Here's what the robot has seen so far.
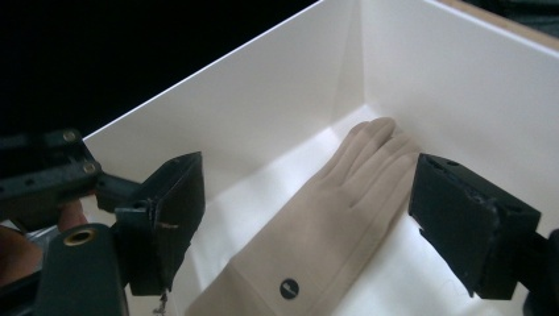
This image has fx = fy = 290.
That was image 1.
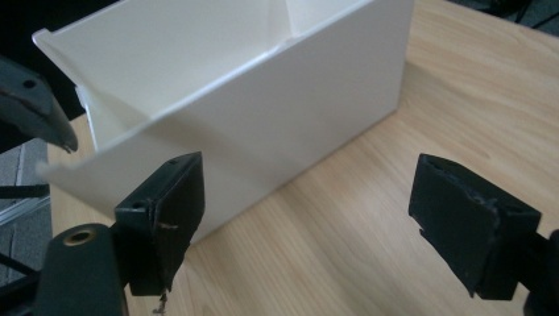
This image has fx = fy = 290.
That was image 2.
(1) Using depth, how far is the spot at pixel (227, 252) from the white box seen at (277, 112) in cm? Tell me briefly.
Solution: Close to 13.7cm.
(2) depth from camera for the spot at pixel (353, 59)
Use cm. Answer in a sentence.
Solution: The depth is 22.7cm.
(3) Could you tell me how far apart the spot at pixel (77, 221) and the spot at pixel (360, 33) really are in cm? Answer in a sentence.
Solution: They're about 34.3cm apart.
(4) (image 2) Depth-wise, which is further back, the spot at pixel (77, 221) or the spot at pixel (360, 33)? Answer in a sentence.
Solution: The spot at pixel (77, 221) sits farther back.
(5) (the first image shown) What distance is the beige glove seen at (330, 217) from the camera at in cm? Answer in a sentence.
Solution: I'd estimate 23.9cm.
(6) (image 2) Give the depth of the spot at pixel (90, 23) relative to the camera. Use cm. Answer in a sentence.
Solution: I'd say 29.4cm.
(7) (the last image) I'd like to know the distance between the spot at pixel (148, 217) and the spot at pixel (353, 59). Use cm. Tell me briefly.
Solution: About 20.7cm, straight-line.
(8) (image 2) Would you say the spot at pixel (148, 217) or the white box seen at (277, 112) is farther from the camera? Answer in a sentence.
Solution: The white box seen at (277, 112) is the more distant one.
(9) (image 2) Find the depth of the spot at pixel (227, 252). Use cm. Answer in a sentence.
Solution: The depth is 26.4cm.
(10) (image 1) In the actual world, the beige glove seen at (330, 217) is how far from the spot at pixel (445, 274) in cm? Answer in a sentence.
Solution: The distance is about 9.7cm.
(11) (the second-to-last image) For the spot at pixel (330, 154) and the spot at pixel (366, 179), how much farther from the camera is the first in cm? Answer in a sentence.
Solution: The spot at pixel (330, 154) is 6.0cm farther back.
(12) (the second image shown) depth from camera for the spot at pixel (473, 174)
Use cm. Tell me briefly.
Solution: About 7.9cm from the camera.
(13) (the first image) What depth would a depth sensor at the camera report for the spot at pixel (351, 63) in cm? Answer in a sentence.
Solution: It's 27.5cm away.
